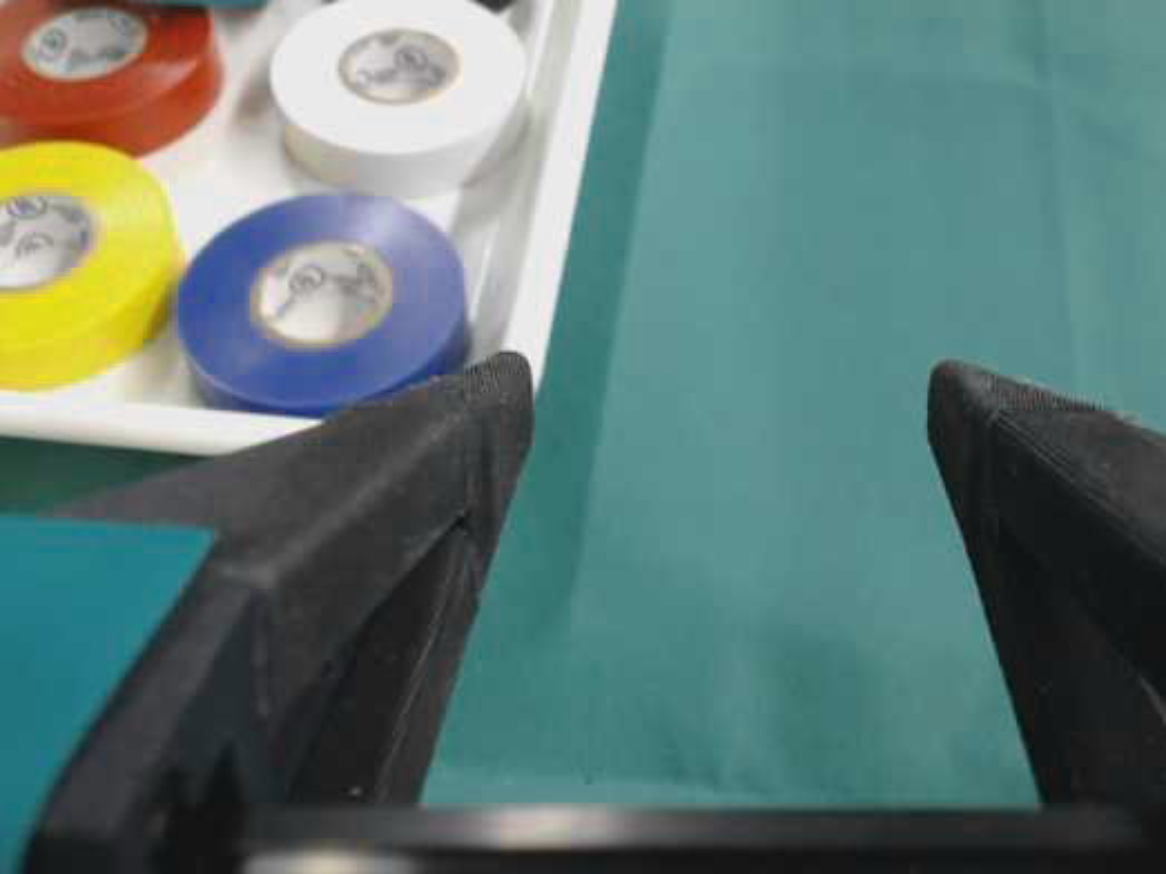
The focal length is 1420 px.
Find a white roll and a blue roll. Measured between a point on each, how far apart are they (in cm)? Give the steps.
White roll: at (397, 83), depth ≈ 43.7 cm
Blue roll: at (324, 304), depth ≈ 38.0 cm
Gap across the image ≈ 6.9 cm
Depth gap = 43.7 - 38.0 = 5.7 cm
Total distance = √(gap across the image² + depth gap²) = √(6.9² + 5.7²) = 8.9 cm
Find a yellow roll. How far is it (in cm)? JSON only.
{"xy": [92, 259], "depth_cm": 38.0}
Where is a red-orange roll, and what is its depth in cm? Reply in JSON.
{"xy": [96, 70], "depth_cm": 42.8}
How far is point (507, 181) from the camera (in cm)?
43.3
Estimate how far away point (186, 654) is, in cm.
8.9
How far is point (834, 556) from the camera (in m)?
0.357
